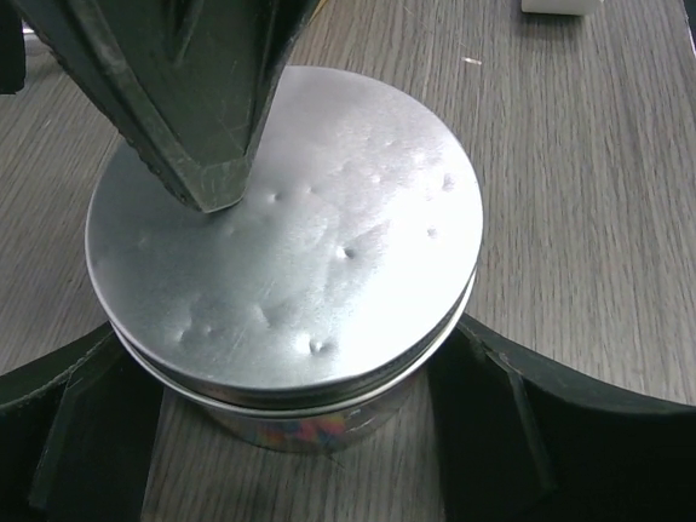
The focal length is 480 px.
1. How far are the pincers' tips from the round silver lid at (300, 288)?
6.4 cm
